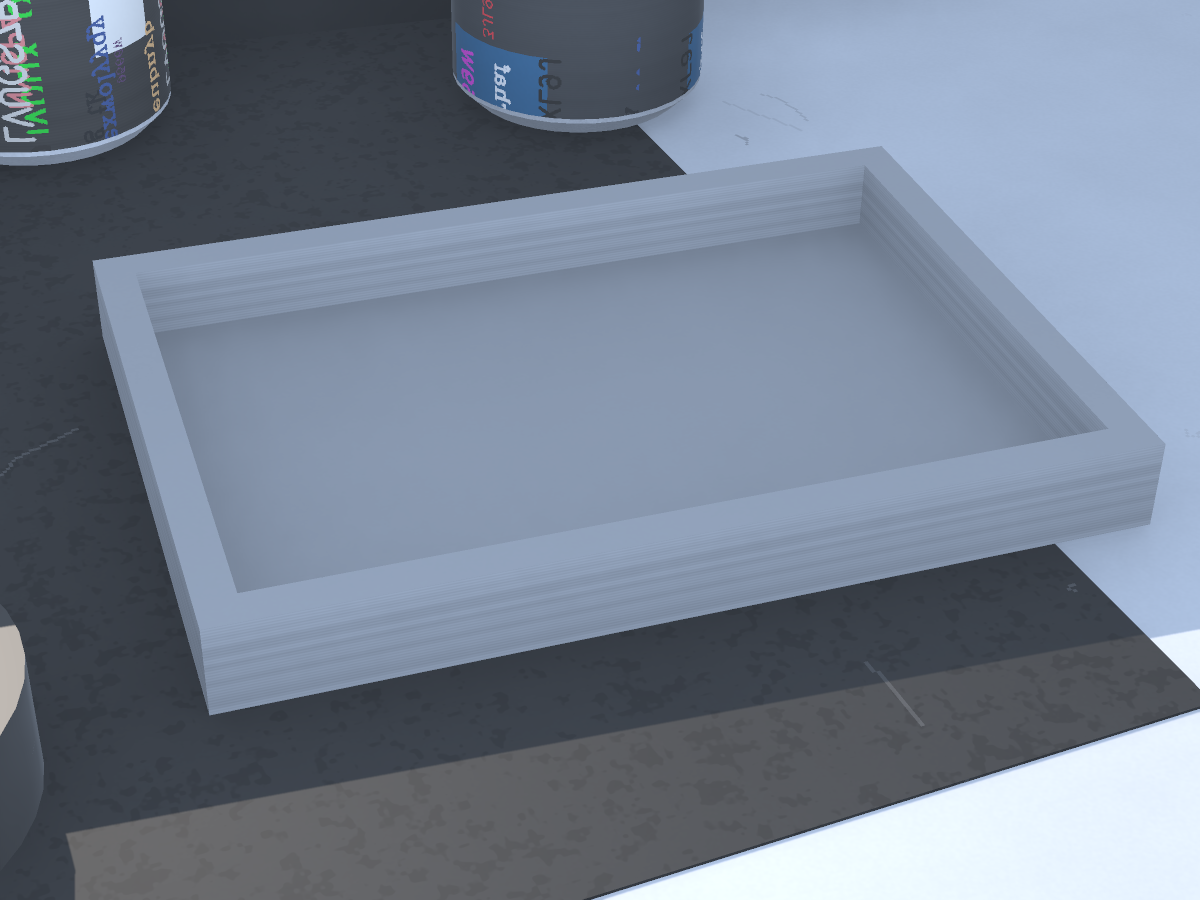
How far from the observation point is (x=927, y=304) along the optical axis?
0.394m

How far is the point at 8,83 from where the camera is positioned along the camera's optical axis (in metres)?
0.425

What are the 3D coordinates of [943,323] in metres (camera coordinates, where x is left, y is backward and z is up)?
(-0.061, -0.389, 0.022)

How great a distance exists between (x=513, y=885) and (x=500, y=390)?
110 mm

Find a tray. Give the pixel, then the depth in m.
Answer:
[592, 418], 0.363 m

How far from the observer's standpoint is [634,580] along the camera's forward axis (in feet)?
1.042

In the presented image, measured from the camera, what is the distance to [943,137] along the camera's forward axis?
0.457 meters

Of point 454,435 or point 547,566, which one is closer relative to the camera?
point 547,566

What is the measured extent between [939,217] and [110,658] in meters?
0.169

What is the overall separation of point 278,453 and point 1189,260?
0.178 m

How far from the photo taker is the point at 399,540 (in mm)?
335

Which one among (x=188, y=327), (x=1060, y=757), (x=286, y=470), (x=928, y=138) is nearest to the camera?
(x=1060, y=757)

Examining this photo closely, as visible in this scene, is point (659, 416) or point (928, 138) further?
point (928, 138)

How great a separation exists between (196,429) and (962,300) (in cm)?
13.3

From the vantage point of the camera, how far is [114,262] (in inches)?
14.88

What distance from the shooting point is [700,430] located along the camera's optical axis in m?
0.360

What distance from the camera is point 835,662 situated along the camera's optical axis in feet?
1.041

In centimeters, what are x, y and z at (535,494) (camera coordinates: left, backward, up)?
(1.0, -34.5, -0.7)
